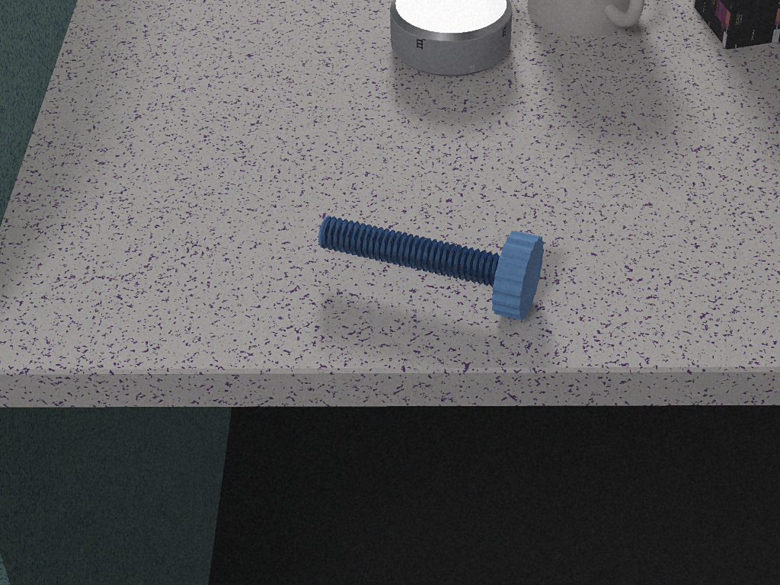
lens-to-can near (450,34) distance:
97 cm
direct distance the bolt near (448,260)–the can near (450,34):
23 cm
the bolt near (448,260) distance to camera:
81 cm
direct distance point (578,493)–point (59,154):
104 cm
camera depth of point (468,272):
81 cm
